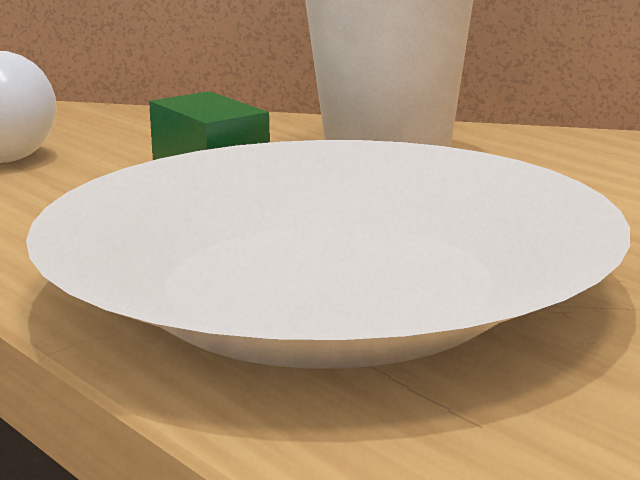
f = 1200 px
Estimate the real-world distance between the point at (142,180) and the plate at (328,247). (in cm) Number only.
6.3

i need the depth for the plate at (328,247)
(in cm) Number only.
36.2

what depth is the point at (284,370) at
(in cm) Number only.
29.3

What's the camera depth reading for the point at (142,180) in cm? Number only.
37.6

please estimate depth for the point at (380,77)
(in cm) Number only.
42.1

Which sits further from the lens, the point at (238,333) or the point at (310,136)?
point at (310,136)

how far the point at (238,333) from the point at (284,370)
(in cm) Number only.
3.7

